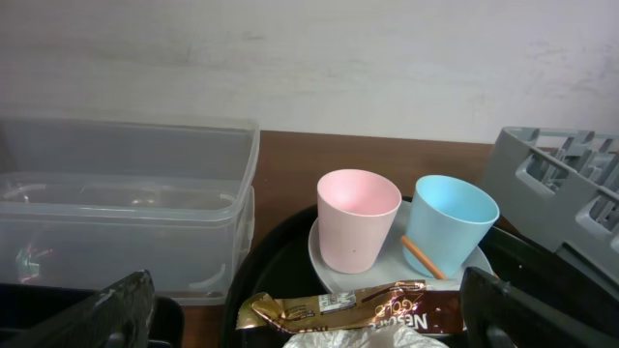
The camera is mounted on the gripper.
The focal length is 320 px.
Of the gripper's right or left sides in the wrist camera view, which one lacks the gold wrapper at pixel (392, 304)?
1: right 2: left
2
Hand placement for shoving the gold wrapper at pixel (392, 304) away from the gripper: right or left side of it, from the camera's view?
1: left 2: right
1
